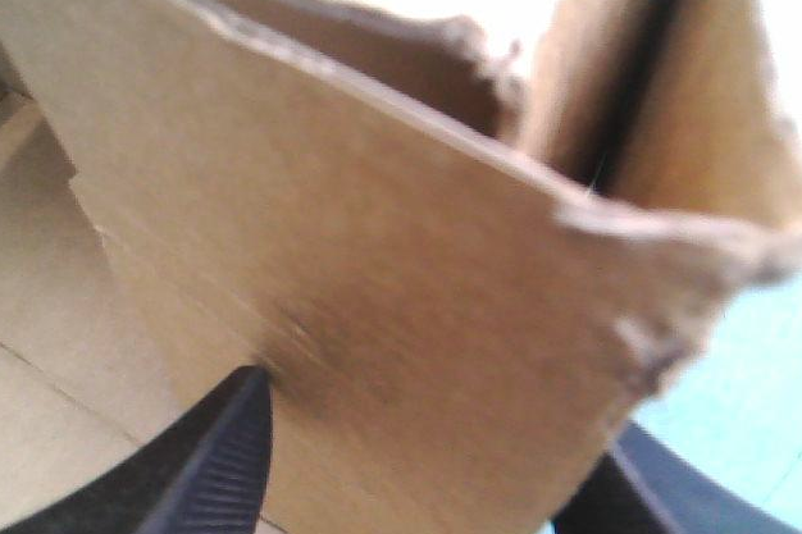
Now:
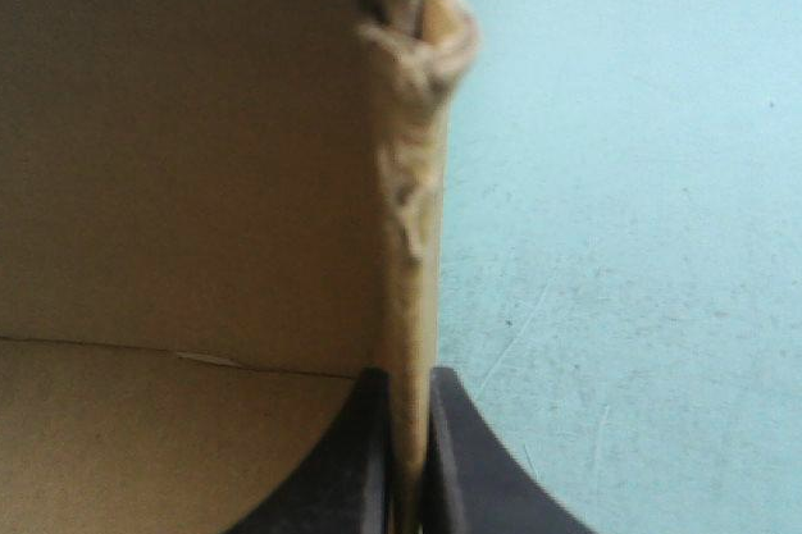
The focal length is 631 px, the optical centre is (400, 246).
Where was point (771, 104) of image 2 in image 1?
out of view
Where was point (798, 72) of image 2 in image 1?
out of view
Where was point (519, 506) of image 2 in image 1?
on the gripper
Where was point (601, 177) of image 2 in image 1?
out of view
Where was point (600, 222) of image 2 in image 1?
out of view
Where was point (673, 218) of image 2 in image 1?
out of view
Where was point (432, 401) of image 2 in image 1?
on the gripper
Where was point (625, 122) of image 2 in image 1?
out of view
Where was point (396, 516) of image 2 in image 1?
on the gripper
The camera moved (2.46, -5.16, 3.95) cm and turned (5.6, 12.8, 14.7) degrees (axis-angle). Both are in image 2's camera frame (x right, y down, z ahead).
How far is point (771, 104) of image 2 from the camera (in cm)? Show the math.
Same point in image 1: out of view, so can't triangulate
Estimated depth ≈ 34.5 cm
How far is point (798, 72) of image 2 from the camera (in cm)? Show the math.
Same point in image 1: out of view, so can't triangulate
Estimated depth ≈ 36.1 cm
